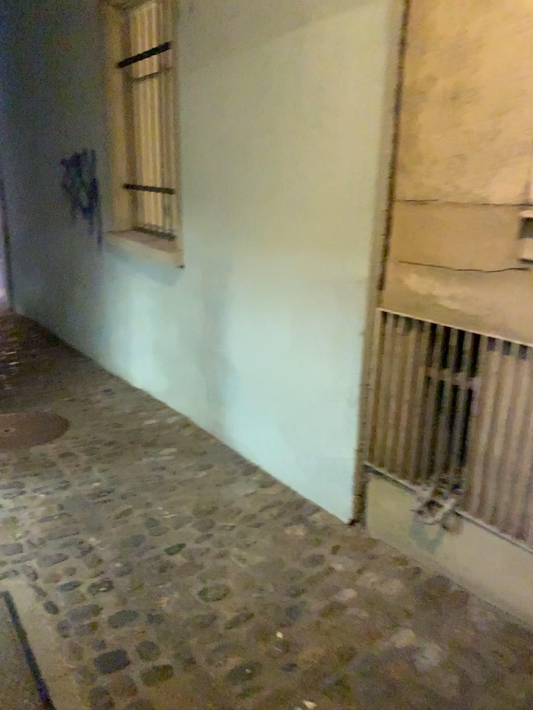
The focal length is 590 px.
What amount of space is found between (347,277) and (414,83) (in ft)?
2.21

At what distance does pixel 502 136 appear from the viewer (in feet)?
5.40

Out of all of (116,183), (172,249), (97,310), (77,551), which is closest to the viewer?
(77,551)

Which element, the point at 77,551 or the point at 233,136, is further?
the point at 233,136

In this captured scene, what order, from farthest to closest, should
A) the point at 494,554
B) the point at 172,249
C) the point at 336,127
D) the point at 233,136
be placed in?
the point at 172,249 → the point at 233,136 → the point at 336,127 → the point at 494,554

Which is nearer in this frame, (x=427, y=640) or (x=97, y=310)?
(x=427, y=640)

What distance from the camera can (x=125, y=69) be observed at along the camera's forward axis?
4.13 meters

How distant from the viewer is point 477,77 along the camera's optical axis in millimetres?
1680

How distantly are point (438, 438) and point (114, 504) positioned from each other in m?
1.46

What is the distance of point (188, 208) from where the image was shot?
3.31 metres

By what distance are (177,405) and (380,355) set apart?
192 cm

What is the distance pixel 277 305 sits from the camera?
2.62 metres

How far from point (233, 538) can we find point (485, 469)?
1.02 metres

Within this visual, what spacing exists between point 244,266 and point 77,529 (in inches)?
54.5

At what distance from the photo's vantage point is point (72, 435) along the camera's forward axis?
136 inches

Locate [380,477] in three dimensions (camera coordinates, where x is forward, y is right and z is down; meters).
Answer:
(2.24, 0.44, 0.49)

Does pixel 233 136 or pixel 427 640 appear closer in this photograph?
pixel 427 640

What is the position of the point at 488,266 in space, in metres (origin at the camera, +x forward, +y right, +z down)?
(1.75, 0.66, -0.24)

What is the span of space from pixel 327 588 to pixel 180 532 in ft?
2.23

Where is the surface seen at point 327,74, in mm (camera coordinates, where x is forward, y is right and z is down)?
(2113, 222, -975)

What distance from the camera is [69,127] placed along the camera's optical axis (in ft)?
16.2

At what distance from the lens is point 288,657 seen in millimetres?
1722

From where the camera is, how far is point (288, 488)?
2.71 meters
